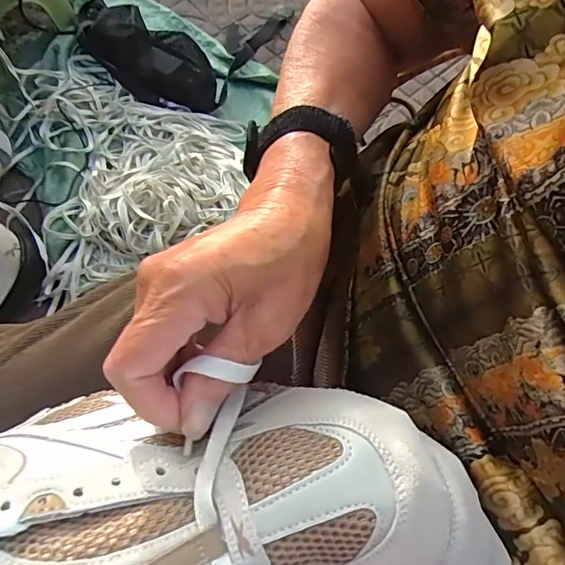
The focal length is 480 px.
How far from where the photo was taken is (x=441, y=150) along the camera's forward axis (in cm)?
23.2

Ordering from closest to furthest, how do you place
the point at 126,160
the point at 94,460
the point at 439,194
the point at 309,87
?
the point at 94,460 → the point at 439,194 → the point at 309,87 → the point at 126,160

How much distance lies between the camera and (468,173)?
21.7 centimetres

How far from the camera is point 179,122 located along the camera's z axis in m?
0.827

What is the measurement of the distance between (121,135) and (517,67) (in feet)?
2.498

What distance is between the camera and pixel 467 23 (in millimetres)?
263

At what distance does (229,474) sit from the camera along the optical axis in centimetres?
20.5

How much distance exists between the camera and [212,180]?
29.37 inches

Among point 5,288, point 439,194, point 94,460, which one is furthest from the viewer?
point 5,288

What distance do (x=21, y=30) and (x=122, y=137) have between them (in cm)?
32.7

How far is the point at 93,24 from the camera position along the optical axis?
81.5 cm

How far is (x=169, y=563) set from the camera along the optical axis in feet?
0.601

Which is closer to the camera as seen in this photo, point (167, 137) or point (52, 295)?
point (52, 295)

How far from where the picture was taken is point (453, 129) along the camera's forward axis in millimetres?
230

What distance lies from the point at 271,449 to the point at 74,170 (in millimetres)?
686

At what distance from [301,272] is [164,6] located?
92.7 centimetres

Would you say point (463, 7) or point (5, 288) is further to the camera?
point (5, 288)

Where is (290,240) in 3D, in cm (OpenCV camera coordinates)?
(0.4, -1.9, 21.4)

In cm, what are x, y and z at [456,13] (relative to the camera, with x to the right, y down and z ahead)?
(9.5, -14.7, 25.6)

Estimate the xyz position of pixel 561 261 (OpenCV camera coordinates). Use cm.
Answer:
(10.0, -0.8, 17.5)

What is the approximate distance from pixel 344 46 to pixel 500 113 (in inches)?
5.50

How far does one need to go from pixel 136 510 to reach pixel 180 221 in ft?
1.824

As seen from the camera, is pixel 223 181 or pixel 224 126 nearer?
pixel 223 181
